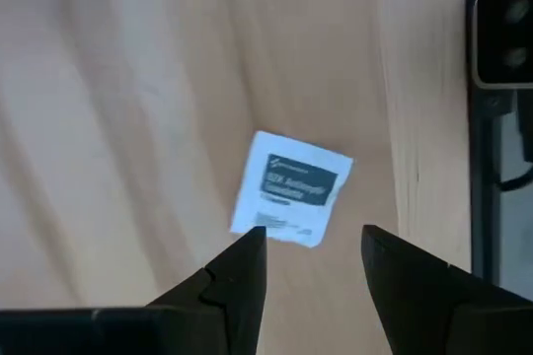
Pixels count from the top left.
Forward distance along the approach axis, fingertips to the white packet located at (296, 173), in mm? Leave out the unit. 60
